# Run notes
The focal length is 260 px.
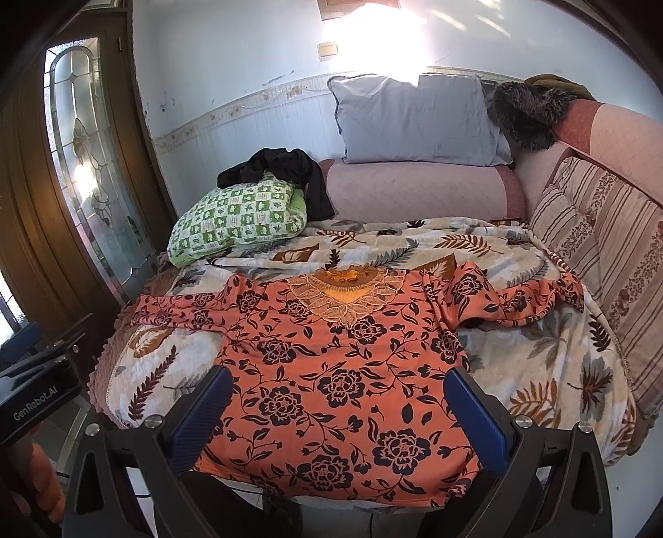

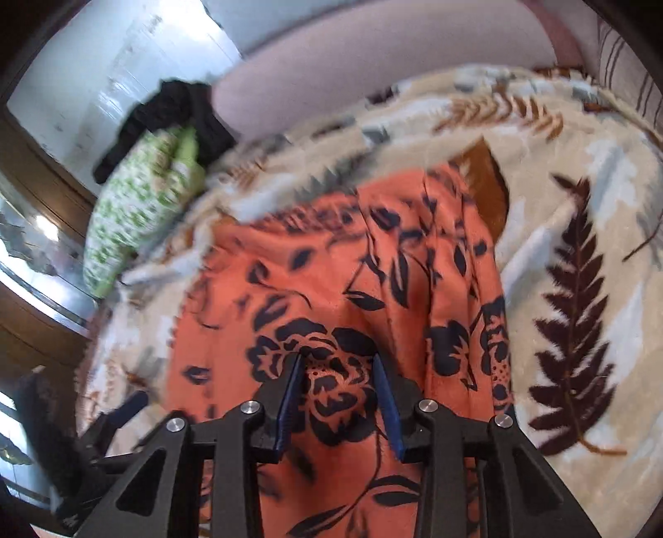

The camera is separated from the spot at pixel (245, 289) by 15.7 cm.
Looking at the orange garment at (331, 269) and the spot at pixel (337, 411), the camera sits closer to the spot at pixel (337, 411).
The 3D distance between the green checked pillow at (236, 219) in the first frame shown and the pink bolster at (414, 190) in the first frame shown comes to 57.7 cm.
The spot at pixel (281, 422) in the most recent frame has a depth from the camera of 7.3 cm.
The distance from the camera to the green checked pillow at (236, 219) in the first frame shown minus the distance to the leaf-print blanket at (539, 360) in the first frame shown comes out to 38.8 cm.
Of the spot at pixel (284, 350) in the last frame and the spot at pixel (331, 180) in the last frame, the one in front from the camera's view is the spot at pixel (284, 350) in the last frame.
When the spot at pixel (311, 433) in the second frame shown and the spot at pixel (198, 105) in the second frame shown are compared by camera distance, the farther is the spot at pixel (198, 105) in the second frame shown.
